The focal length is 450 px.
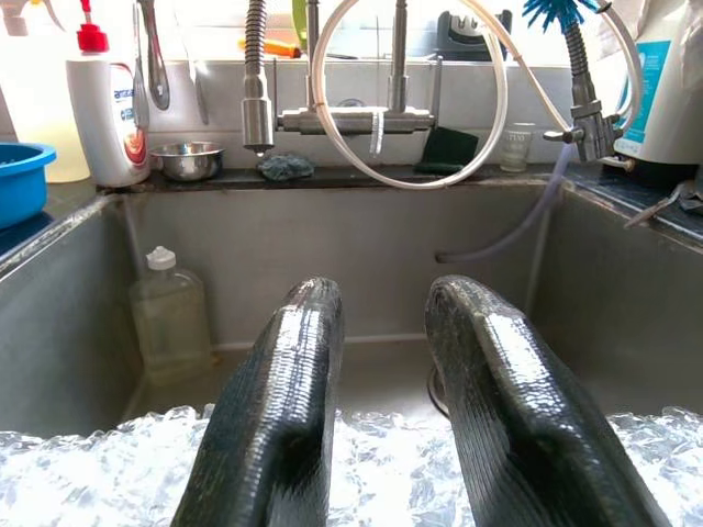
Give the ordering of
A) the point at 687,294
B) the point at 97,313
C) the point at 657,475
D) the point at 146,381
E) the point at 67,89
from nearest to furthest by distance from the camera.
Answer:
the point at 657,475
the point at 687,294
the point at 97,313
the point at 67,89
the point at 146,381

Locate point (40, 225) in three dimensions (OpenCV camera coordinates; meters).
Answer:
(-0.275, -0.030, 0.376)

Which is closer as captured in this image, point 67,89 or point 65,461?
point 65,461

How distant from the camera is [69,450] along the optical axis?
13.2 cm

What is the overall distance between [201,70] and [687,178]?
1.846 ft

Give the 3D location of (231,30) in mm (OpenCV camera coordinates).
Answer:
(-158, -291, 549)

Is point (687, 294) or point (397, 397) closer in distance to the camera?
point (687, 294)

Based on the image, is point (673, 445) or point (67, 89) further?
point (67, 89)

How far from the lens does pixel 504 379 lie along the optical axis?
6.1cm

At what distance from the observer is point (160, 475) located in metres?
0.123

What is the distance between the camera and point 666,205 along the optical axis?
0.417 meters

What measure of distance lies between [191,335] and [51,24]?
14.28 inches

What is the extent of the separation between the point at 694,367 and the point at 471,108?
37.0 centimetres

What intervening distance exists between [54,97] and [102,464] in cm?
48.4

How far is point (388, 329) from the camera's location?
60.5cm

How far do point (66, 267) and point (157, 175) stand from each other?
177 millimetres

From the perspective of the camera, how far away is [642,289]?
16.14 inches

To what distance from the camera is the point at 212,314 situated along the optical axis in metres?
0.570

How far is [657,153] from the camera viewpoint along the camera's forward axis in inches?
18.71

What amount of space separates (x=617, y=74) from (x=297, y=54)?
15.36 inches

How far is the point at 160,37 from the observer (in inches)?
19.40

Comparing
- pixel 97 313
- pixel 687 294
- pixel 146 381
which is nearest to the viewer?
pixel 687 294

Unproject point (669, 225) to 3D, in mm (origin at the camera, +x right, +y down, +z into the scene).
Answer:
(279, -31, 386)
